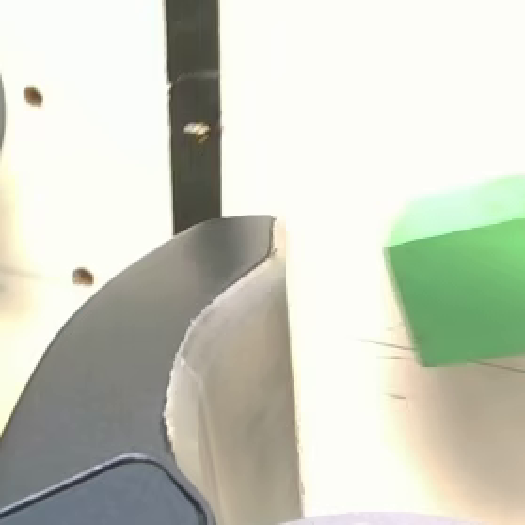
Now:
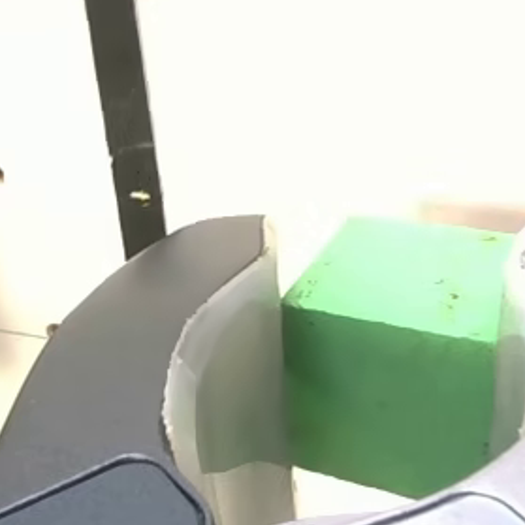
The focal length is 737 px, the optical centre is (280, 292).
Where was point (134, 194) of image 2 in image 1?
[190, 128]
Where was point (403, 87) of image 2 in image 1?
[503, 25]
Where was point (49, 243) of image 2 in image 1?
[86, 178]
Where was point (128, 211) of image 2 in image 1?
[181, 146]
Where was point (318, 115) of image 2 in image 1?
[406, 51]
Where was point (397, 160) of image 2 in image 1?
[486, 104]
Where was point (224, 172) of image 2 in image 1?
[294, 108]
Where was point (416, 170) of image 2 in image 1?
[505, 116]
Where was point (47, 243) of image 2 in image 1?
[84, 178]
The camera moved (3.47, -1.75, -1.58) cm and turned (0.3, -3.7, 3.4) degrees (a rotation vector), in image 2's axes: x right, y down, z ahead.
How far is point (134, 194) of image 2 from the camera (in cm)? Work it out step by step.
In image 1: (190, 128)
Lens distortion: small
Corrected for the turn = (190, 128) rotated by (-0.3, 3.7, -3.4) degrees = (229, 137)
Parallax in x = 229 - 134 = 95 px
Pixels from centre = 229 - 280 = -51 px
Depth = (focal length · move right - pixels from centre · move ahead) / parallax = (737 · 3.47 - (-51) · (-1.58)) / 95 = (2557.39 - 80.58) / 95 = 2476.81 / 95 = 26.1 cm
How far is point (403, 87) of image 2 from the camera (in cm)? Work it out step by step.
In image 1: (503, 25)
Lens distortion: small
Corrected for the turn = (503, 25) rotated by (-0.3, 3.7, -3.4) degrees = (539, 9)
Parallax in x = 539 - 403 = 136 px
Pixels from centre = 539 - 280 = 259 px
Depth = (focal length · move right - pixels from centre · move ahead) / parallax = (737 · 3.47 - 259 · (-1.58)) / 136 = (2557.39 - (-409.22)) / 136 = 2966.61 / 136 = 21.8 cm
